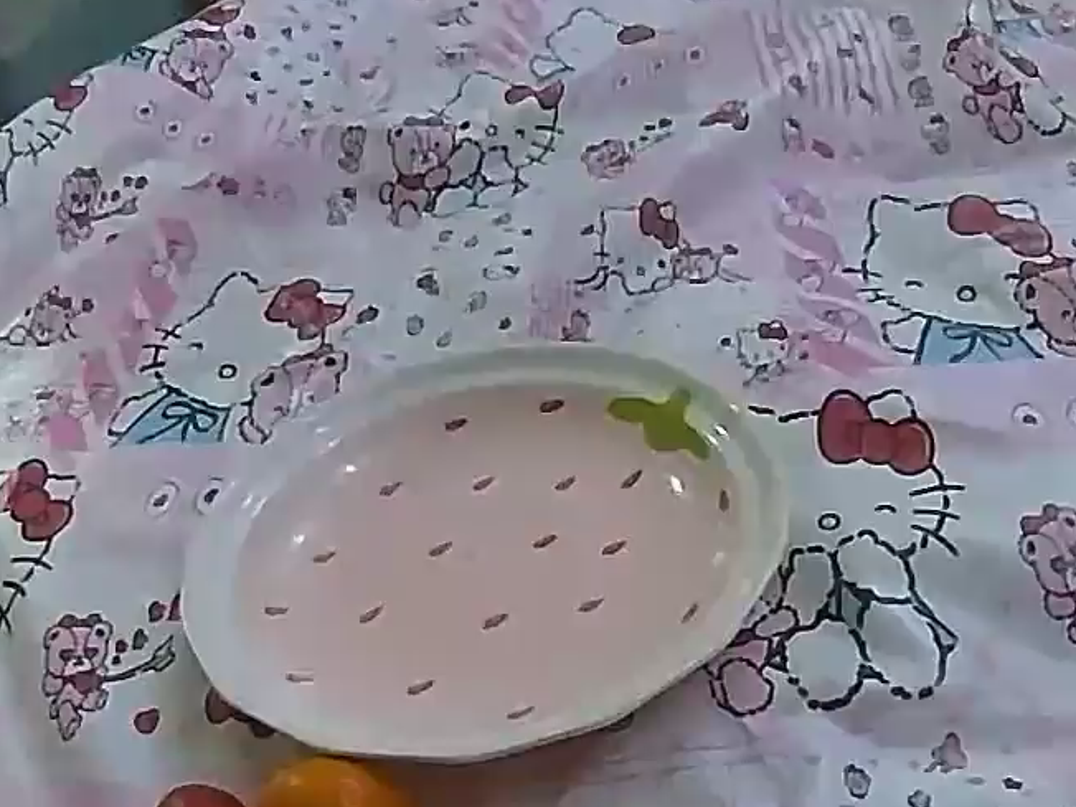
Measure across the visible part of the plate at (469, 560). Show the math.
Physical size: about 19.5 cm
Edges: (186, 636), (777, 471)
Apparent size = sqrt((777 - 186)^2 + (636 - 471)^2) = 614 px
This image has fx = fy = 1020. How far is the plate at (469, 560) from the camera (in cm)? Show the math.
Distance from the camera = focal length * physical size / apparent size = 1020 * 19.5 / 614 = 32.4 cm
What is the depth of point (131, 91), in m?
0.547
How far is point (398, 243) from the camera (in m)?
0.493
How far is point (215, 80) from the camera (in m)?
0.588
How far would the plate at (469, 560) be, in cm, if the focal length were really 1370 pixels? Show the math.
Distance from the camera = focal length * physical size / apparent size = 1370 * 19.5 / 614 = 43.5 cm
